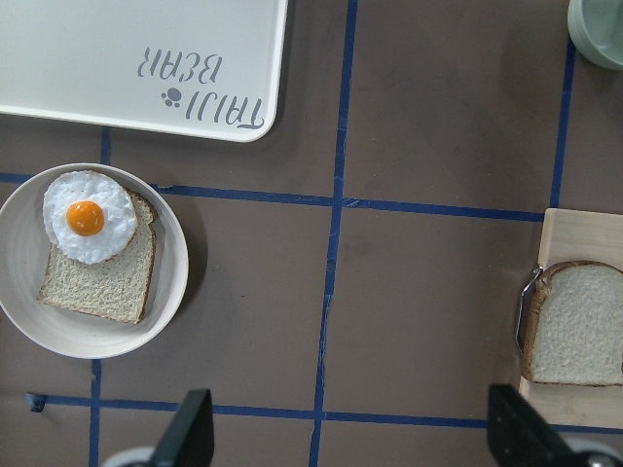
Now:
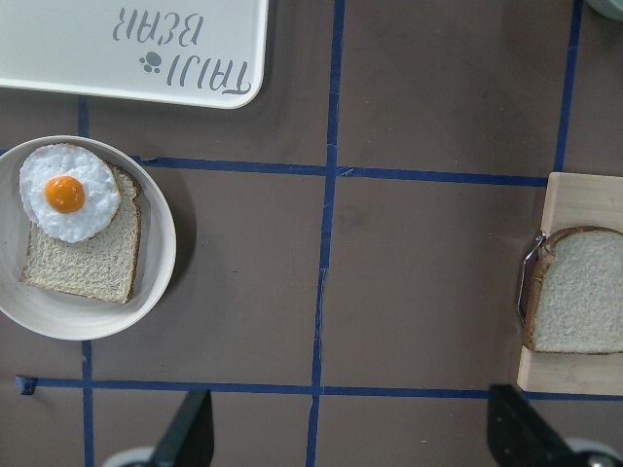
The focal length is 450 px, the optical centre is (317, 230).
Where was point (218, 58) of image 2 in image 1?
[234, 95]
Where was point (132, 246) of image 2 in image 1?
[146, 269]
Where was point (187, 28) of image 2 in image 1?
[206, 67]
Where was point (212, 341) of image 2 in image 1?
[218, 363]
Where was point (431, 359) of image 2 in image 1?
[431, 387]
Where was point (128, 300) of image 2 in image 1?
[140, 320]
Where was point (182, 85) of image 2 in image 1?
[200, 119]
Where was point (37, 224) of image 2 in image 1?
[57, 245]
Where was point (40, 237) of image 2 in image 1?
[59, 258]
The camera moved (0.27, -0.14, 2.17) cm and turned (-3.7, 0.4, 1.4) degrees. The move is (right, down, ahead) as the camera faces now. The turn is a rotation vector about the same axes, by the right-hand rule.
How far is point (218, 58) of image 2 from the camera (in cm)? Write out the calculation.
Match in image 1: (234, 95)
Lens distortion: small
Without the rotation = (234, 95) rotated by (3.7, -0.4, -1.4) degrees = (225, 65)
Disparity in x = 225 - 218 = 7 px, too small to triangulate
Depth: about 43.6 cm
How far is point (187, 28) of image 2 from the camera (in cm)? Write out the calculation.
Match in image 1: (206, 67)
Lens distortion: small
Without the rotation = (206, 67) rotated by (3.7, -0.4, -1.4) degrees = (195, 36)
Disparity in x = 195 - 187 = 8 px, too small to triangulate
Depth: about 43.1 cm
